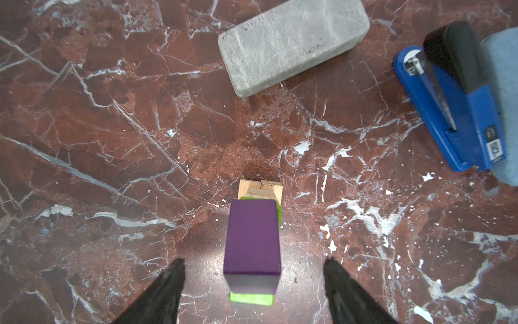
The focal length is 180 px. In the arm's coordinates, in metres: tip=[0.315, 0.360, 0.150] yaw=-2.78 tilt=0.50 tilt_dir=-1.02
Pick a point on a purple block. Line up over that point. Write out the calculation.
Purple block: pixel (252, 238)
Spot straight below the gripper: (250, 267)
Gap right in the image ≈ 0.001 m
Gap up in the image ≈ 0.011 m
Image right, in the arm's axes = (cos(yaw), sin(yaw)) = (cos(-2.78), sin(-2.78)) = (-0.935, -0.354)
Image up, in the arm's axes = (-sin(yaw), cos(yaw)) = (0.354, -0.935)
Move = gap right × image right + gap up × image up = 0.001 × (-0.935, -0.354) + 0.011 × (0.354, -0.935) = (0.003, -0.011) m
Target = tip + move = (0.315, 0.360) + (0.003, -0.011) = (0.318, 0.349) m
Distance to move = √(0.003² + (-0.011)²) = 0.011 m
Lined up already (within 0.02 m)? 0.011 < 0.02, so yes
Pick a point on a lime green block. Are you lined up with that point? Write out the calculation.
Lime green block: pixel (250, 298)
Spot straight below the gripper: (250, 267)
Gap right in the image ≈ -0.002 m
Gap up in the image ≈ -0.033 m
Image right, in the arm's axes = (cos(yaw), sin(yaw)) = (cos(-2.78), sin(-2.78)) = (-0.935, -0.354)
Image up, in the arm's axes = (-sin(yaw), cos(yaw)) = (0.354, -0.935)
Move = gap right × image right + gap up × image up = -0.002 × (-0.935, -0.354) + (-0.033) × (0.354, -0.935) = (-0.010, 0.032) m
Target = tip + move = (0.315, 0.360) + (-0.010, 0.032) = (0.305, 0.392) m
Distance to move = √((-0.010)² + 0.032²) = 0.034 m
Lined up (within 0.02 m)? 0.034 ≥ 0.02, so no
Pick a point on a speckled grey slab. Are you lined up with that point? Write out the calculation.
Speckled grey slab: pixel (294, 41)
Spot straight below the gripper: (250, 267)
Gap right in the image ≈ 0.038 m
Gap up in the image ≈ 0.178 m
Image right, in the arm's axes = (cos(yaw), sin(yaw)) = (cos(-2.78), sin(-2.78)) = (-0.935, -0.354)
Image up, in the arm's axes = (-sin(yaw), cos(yaw)) = (0.354, -0.935)
Move = gap right × image right + gap up × image up = 0.038 × (-0.935, -0.354) + 0.178 × (0.354, -0.935) = (0.027, -0.180) m
Target = tip + move = (0.315, 0.360) + (0.027, -0.180) = (0.342, 0.180) m
Distance to move = √(0.027² + (-0.180)²) = 0.182 m
Lined up (within 0.02 m)? 0.182 ≥ 0.02, so no
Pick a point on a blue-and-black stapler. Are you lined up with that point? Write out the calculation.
Blue-and-black stapler: pixel (454, 112)
Spot straight below the gripper: (250, 267)
Gap right in the image ≈ 0.208 m
Gap up in the image ≈ 0.103 m
Image right, in the arm's axes = (cos(yaw), sin(yaw)) = (cos(-2.78), sin(-2.78)) = (-0.935, -0.354)
Image up, in the arm's axes = (-sin(yaw), cos(yaw)) = (0.354, -0.935)
Move = gap right × image right + gap up × image up = 0.208 × (-0.935, -0.354) + 0.103 × (0.354, -0.935) = (-0.158, -0.170) m
Target = tip + move = (0.315, 0.360) + (-0.158, -0.170) = (0.157, 0.190) m
Distance to move = √((-0.158)² + (-0.170)²) = 0.232 m
Lined up (within 0.02 m)? 0.232 ≥ 0.02, so no
